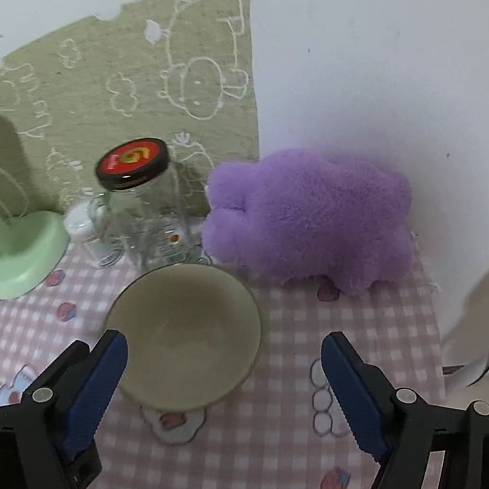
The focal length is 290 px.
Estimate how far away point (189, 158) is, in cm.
33.2
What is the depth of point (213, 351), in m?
0.237
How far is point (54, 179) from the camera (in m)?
0.388
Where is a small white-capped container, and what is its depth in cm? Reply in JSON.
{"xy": [81, 223], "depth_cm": 30.2}
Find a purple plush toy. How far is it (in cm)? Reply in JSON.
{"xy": [312, 217], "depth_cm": 25.2}
